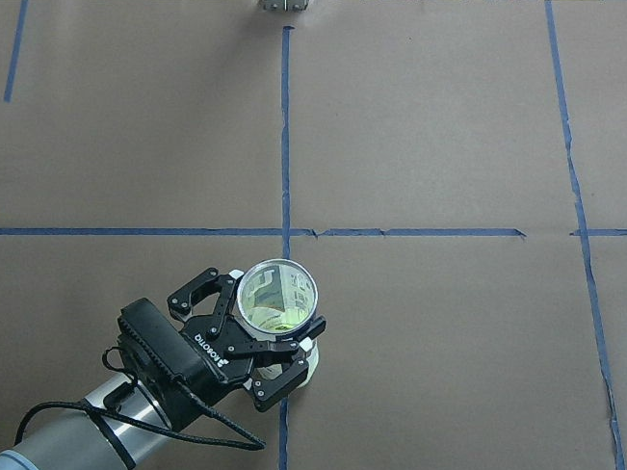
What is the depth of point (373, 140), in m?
0.95
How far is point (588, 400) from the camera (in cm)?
82.1
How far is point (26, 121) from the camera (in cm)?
95.7
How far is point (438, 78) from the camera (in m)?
0.99
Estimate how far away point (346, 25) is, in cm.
102.6
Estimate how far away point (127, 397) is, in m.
0.56
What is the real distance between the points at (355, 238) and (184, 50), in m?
0.40
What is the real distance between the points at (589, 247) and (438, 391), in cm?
29.2
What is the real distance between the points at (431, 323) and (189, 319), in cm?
35.1
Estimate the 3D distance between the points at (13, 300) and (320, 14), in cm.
61.2
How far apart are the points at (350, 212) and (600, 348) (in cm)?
36.4
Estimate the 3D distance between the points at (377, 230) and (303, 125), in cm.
19.4
